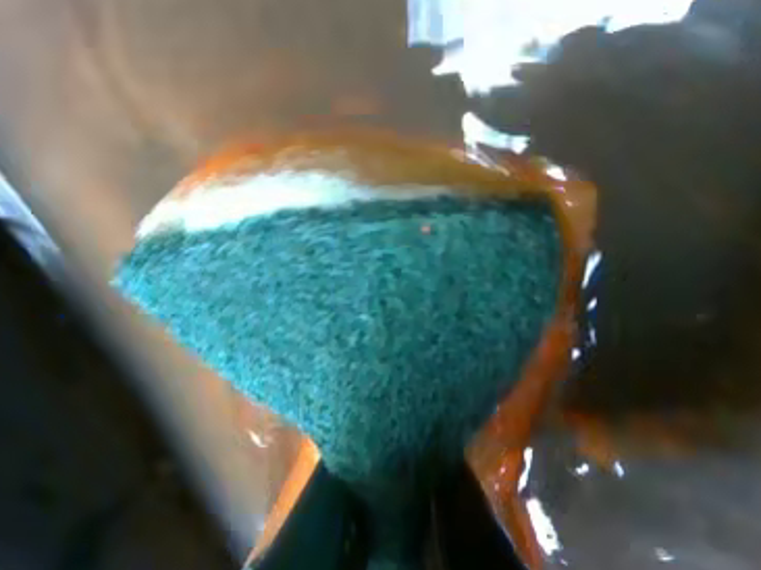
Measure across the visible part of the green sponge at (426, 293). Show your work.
True span ≈ 4.0 cm
Opposite edges: (280, 414), (544, 198)
Apparent span = √((544 - 280)² + (414 - 198)²) = 341 px
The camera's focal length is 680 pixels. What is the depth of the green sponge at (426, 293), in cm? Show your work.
Distance = focal length × true span / apparent span = 680 × 4.0 / 341 = 8.0 cm
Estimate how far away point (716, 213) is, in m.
0.069
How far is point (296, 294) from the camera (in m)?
0.078
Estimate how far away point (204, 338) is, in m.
0.083
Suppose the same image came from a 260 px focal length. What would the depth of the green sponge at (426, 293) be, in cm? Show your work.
Distance = focal length × true span / apparent span = 260 × 4.0 / 341 = 3.0 cm
